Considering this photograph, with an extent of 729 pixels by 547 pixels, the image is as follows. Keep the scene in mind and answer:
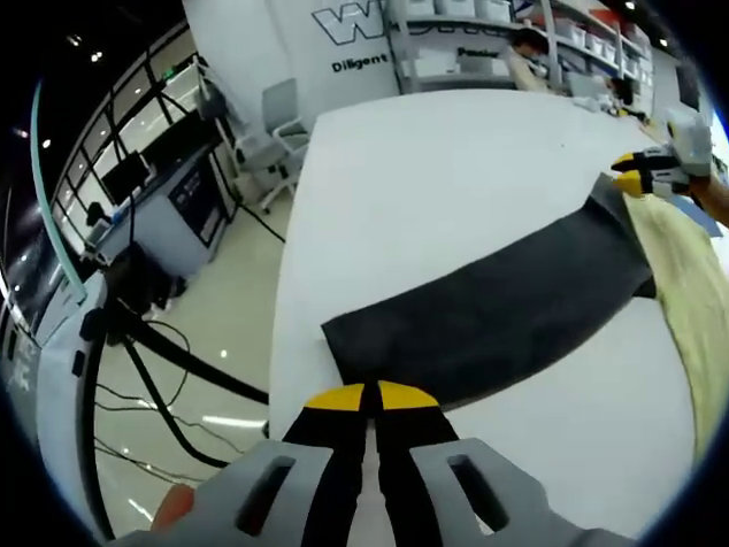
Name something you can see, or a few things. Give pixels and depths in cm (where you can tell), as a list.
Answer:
- yellow template (687, 307)
- dark garment (490, 313): 14.5 cm
- white table (457, 170): 28.8 cm

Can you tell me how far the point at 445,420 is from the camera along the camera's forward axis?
72mm

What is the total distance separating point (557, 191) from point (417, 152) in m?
0.217

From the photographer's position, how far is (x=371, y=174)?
1.068 ft

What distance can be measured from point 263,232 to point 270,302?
683mm

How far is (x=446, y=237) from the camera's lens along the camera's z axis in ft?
0.712

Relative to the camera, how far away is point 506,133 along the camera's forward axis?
0.347 meters

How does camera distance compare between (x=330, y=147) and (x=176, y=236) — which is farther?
(x=176, y=236)

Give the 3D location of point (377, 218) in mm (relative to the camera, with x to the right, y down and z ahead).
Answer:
(14, -58, 257)

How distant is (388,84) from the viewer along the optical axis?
6.036 feet

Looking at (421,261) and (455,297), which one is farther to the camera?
(421,261)

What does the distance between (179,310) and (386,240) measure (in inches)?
72.73

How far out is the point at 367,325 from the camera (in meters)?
0.154

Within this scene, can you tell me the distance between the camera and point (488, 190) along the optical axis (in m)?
0.249

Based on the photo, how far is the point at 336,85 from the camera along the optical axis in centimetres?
180.5

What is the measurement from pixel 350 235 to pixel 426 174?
5.47 inches

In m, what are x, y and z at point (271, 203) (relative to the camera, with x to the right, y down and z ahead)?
(-0.784, -0.586, 1.908)

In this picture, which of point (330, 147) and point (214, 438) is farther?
point (214, 438)
